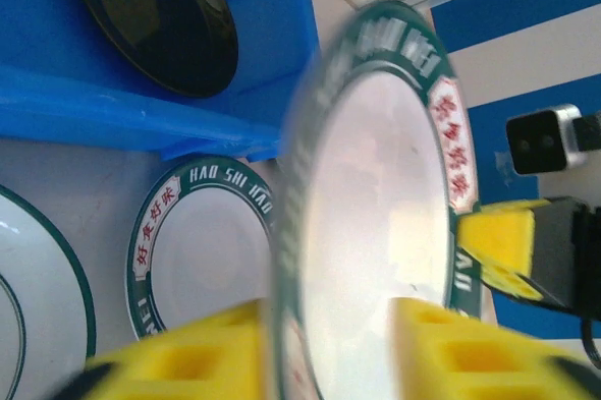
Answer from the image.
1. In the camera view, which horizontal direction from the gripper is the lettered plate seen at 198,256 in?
Left.
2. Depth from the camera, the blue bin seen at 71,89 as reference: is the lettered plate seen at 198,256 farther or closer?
Farther.
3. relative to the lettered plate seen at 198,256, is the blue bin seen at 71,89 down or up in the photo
Up.
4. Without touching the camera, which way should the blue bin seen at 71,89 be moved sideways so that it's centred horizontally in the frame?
Right.
